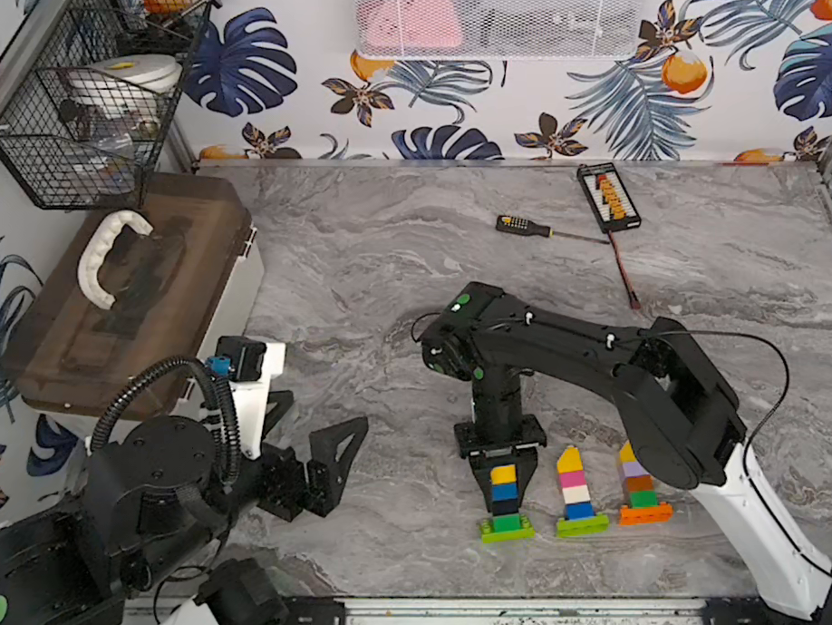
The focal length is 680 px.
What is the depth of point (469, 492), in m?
0.867
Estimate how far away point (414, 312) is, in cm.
103.4
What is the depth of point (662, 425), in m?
0.563
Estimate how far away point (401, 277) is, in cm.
107.9
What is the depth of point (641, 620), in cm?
77.8
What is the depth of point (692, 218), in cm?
115.6
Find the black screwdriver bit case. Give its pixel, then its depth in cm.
(614, 208), 114.8 cm
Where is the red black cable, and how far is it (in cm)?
(616, 248), 111.1 cm
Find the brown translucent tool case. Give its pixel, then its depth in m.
(141, 283), 0.841 m
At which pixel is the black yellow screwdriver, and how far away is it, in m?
(504, 221), 1.117 m
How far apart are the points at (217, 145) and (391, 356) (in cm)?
56.8
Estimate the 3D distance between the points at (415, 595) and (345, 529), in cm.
11.7
